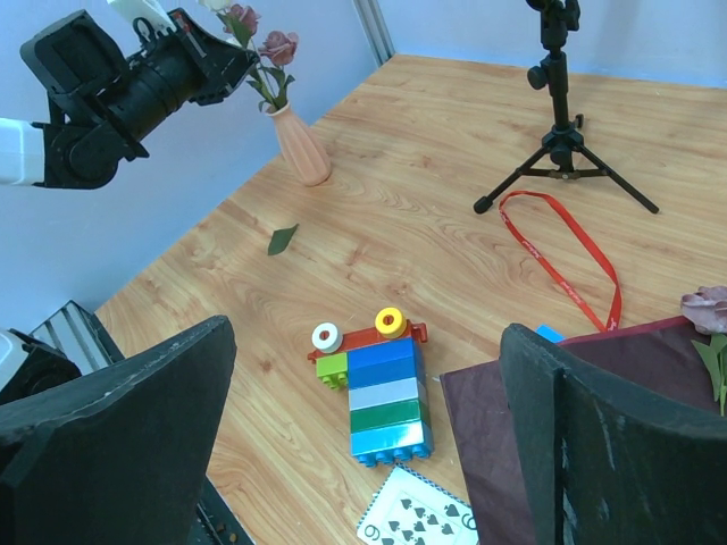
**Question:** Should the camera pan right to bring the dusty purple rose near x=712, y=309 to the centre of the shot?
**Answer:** yes

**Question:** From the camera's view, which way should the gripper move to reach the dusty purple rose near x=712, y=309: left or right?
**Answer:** right

